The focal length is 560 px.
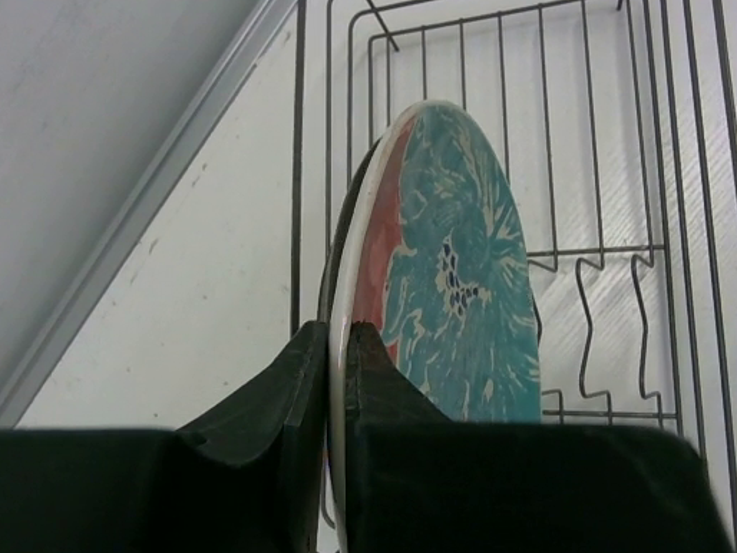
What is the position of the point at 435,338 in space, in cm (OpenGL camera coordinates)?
(2.4, -2.2, -20.0)

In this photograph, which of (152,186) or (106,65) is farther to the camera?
(152,186)

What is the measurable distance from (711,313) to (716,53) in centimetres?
18.2

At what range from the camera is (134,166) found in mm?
562

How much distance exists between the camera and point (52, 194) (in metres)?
0.517

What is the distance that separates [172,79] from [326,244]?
23.7cm

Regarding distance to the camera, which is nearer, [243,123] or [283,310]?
[283,310]

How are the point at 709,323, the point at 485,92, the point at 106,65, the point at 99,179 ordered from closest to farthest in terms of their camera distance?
the point at 709,323
the point at 485,92
the point at 106,65
the point at 99,179

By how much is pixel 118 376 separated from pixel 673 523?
0.557 m

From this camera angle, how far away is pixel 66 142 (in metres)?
0.499

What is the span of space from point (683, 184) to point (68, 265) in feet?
1.853

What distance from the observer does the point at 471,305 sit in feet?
0.740

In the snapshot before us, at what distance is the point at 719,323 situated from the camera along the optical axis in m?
0.368

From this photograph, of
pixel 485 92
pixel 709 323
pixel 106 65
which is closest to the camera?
pixel 709 323

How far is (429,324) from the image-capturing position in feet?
0.648

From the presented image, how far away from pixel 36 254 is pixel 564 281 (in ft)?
1.600

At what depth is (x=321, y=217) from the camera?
47.3 cm

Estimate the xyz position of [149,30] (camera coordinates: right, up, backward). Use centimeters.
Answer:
(-19.7, 22.1, -49.5)

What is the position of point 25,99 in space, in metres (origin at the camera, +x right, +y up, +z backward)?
(-0.282, 0.145, -0.449)

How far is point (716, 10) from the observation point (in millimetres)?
387

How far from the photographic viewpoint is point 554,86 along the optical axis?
423 millimetres

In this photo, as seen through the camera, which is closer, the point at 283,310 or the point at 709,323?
the point at 709,323

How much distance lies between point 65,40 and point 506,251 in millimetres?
406
